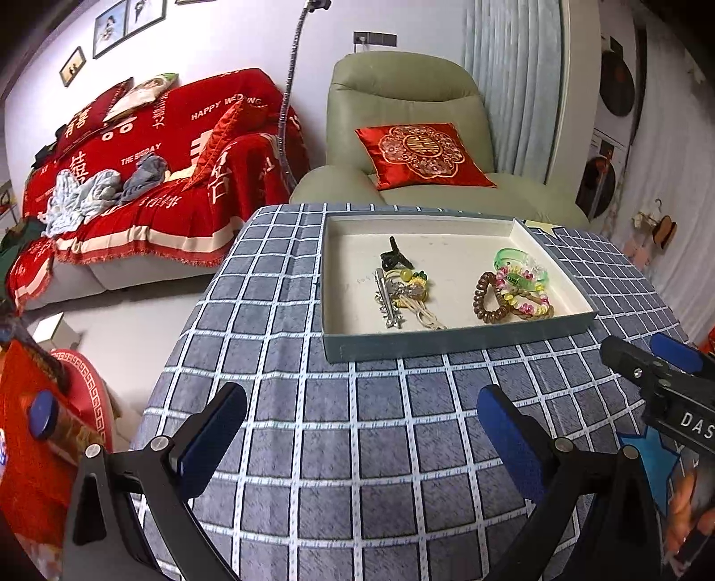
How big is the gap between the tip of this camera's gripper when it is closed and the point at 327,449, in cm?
7.5

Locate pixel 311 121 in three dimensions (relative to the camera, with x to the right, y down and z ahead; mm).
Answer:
(-278, -1042, 1295)

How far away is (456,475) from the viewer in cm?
15.0

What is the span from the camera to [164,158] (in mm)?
1036

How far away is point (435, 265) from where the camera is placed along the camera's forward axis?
31.5 cm

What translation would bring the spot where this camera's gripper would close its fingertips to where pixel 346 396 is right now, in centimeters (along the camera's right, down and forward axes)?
(-1.0, 3.3, 6.7)

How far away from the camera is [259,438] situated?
6.71 inches

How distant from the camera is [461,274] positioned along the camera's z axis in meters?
0.304

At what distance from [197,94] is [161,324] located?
1184mm

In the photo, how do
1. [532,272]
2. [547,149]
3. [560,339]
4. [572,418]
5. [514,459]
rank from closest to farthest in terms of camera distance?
[514,459] → [572,418] → [560,339] → [532,272] → [547,149]

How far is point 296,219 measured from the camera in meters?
0.407

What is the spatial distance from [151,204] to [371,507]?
3.736ft

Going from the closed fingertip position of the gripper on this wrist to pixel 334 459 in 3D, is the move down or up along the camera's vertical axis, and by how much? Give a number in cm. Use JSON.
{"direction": "down", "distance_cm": 6.7}

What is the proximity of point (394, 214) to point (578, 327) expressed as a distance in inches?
10.51

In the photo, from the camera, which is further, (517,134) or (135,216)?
(517,134)

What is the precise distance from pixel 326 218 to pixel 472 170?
29.76 inches

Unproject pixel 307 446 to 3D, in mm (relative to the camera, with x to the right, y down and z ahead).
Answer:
(-36, 96, 168)

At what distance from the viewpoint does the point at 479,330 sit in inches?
8.04

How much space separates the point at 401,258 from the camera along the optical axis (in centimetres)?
29.6

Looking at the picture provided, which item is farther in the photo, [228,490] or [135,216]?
[135,216]

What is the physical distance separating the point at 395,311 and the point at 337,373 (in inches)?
3.18

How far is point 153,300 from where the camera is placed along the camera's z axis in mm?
1063

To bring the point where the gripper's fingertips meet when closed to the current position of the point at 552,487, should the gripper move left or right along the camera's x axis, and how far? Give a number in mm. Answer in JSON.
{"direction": "right", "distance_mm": 50}

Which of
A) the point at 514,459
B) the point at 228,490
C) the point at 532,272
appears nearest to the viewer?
the point at 514,459

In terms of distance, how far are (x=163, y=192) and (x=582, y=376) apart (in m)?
1.305

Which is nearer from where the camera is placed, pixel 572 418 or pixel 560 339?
pixel 572 418

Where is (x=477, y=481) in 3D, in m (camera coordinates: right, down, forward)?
(0.078, 0.117, 0.146)
